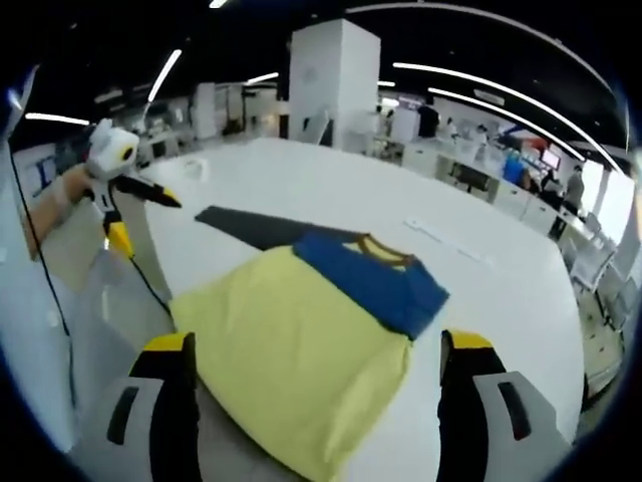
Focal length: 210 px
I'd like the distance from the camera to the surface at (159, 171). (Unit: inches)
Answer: Around 40.6 inches.
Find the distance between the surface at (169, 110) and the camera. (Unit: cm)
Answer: It's about 369.0 centimetres away.
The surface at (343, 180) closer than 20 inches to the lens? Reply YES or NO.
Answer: NO.
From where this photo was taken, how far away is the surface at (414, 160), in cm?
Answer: Its depth is about 213.3 centimetres.
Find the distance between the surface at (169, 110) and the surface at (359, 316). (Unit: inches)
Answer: Straight line: 244.4 inches.
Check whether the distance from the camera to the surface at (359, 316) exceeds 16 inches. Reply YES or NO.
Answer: NO.
